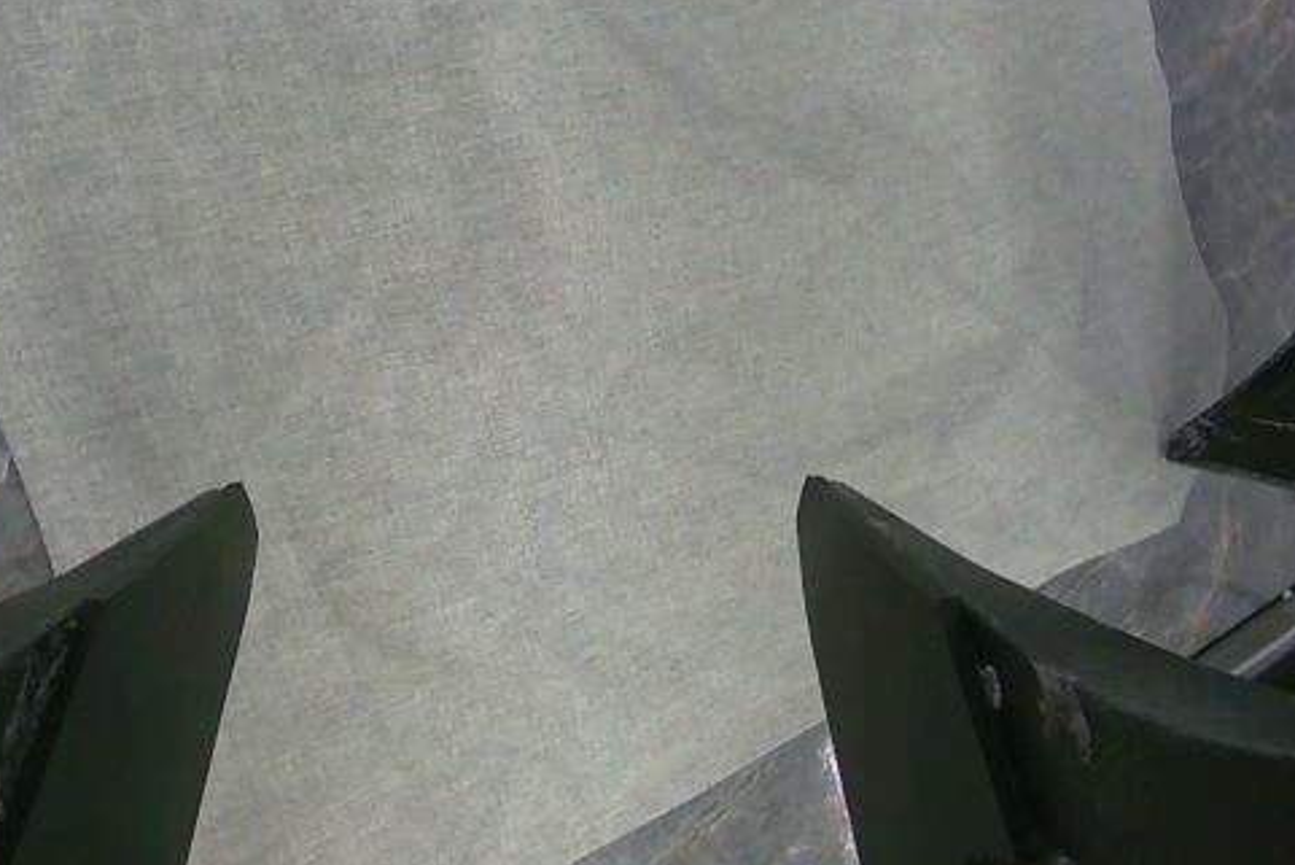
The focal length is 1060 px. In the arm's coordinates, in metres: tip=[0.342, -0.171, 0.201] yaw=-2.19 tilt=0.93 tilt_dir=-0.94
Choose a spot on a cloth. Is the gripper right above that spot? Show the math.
Cloth: pixel (504, 144)
Going straight down, the gripper lands at: (286, 430)
Error right in the picture ≈ 0.071 m
Error up in the picture ≈ 0.092 m
Picture right, in the arm's axes = (cos(yaw), sin(yaw)) = (cos(-2.19), sin(-2.19)) = (-0.580, -0.814)
Picture up, in the arm's axes = (-sin(yaw), cos(yaw)) = (0.814, -0.580)
Move = error right * picture right + error up * picture up = 0.071 * (-0.580, -0.814) + 0.092 * (0.814, -0.580) = (0.034, -0.111) m
Goal = tip + move = (0.342, -0.171) + (0.034, -0.111) = (0.376, -0.282) m
Length of the move = sqrt(0.034^2 + (-0.111)^2) = 0.116 m
Lined up (within 0.02 m)? 0.116 >= 0.02, so no
